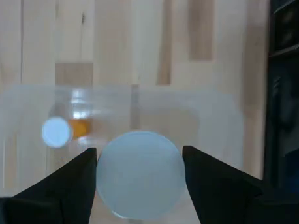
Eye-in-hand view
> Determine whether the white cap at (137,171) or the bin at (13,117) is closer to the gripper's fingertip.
white cap
